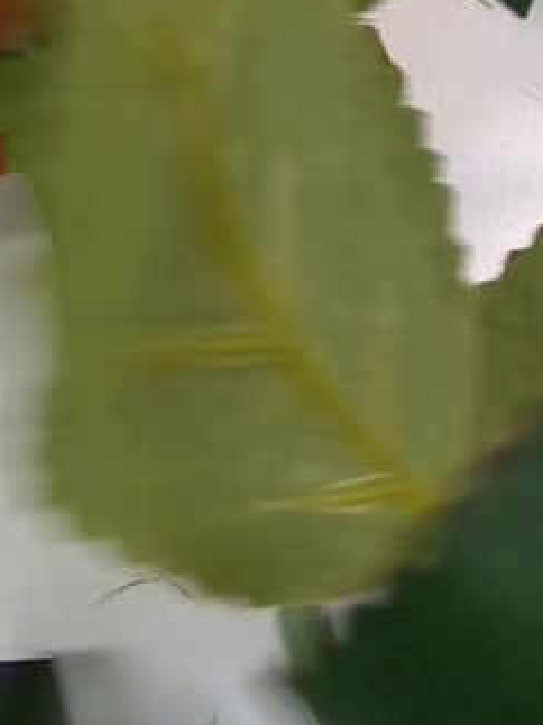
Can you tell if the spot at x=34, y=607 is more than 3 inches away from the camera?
yes
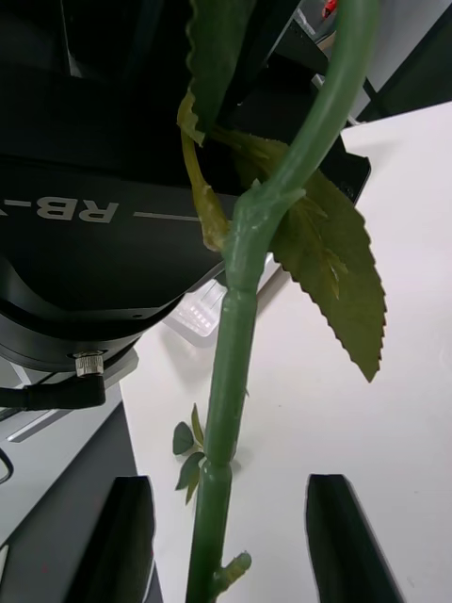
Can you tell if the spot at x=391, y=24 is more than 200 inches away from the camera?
no
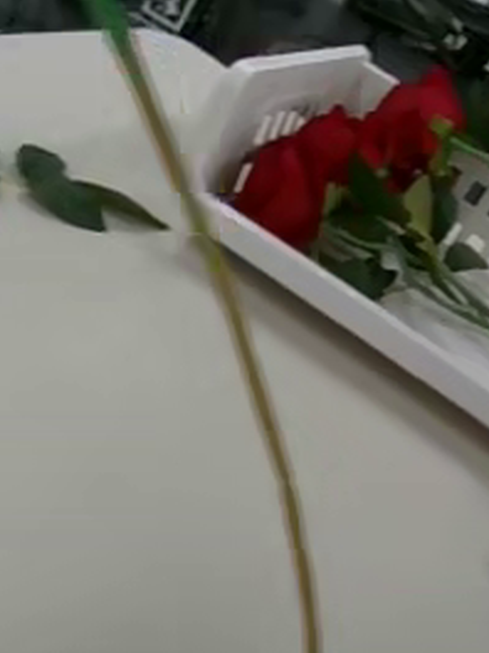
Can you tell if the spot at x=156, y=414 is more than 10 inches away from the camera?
yes
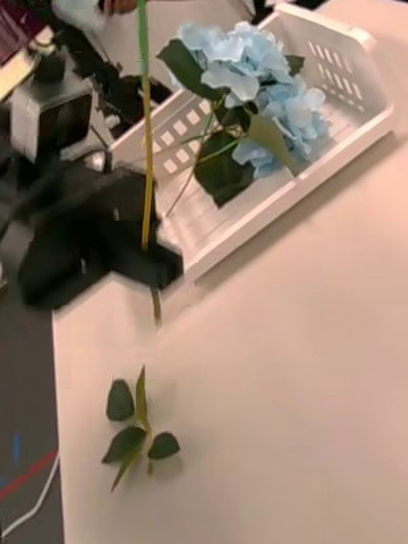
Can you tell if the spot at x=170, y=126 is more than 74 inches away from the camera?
no
